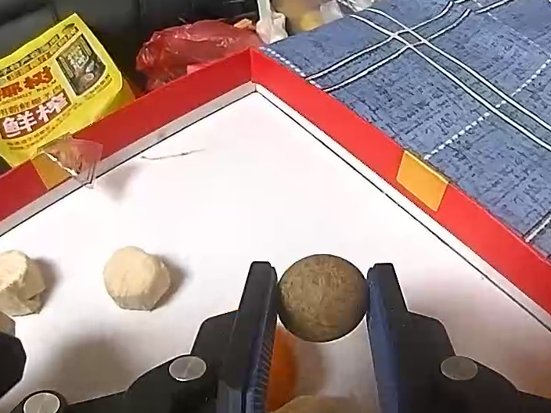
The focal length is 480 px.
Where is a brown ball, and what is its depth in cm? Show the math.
Pixel: (322, 291)
Edges: (322, 254), (322, 341)
Size in pixels = 341 - 254 = 87 px
Real size ≈ 2.1 cm
Depth = focal length * real size / size in pixels = 480 * 2.1 / 87 = 11.6 cm
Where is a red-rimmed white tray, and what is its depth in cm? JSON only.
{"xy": [235, 164], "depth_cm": 24.0}
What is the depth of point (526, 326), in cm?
17.3
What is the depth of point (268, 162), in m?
0.241
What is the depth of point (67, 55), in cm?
74.7
